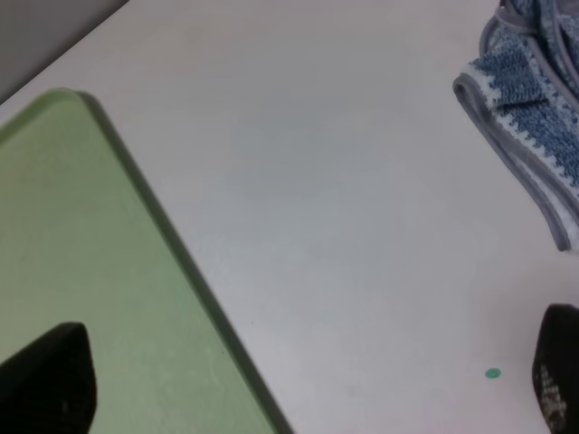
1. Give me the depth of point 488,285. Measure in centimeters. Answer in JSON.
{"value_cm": 35.6}
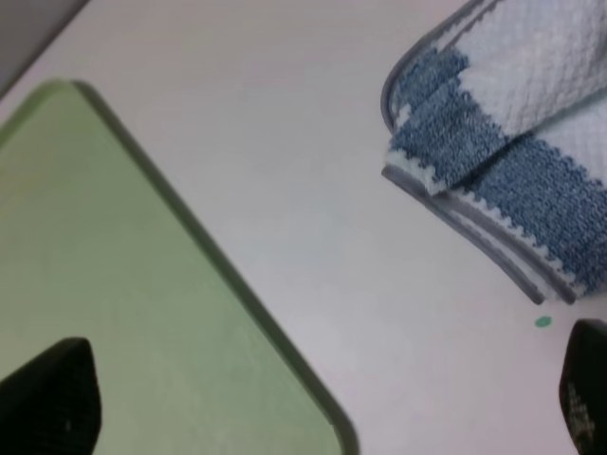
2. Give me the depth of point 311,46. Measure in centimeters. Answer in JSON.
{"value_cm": 41.9}
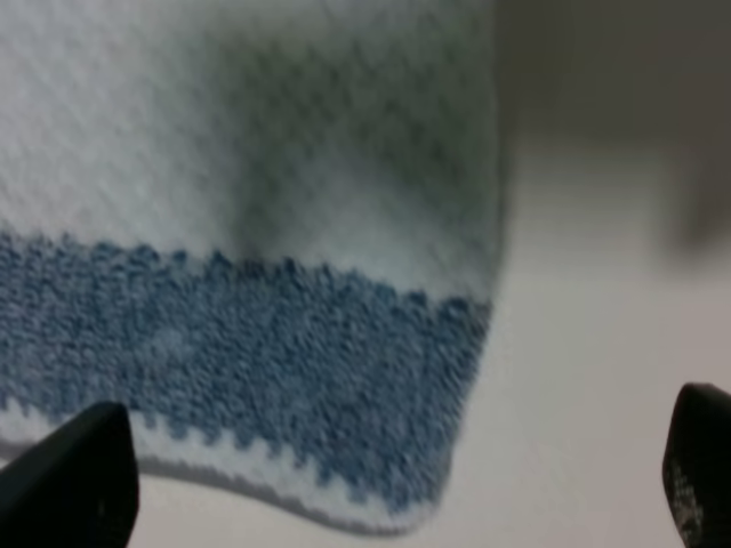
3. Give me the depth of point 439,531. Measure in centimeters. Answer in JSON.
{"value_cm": 20.8}
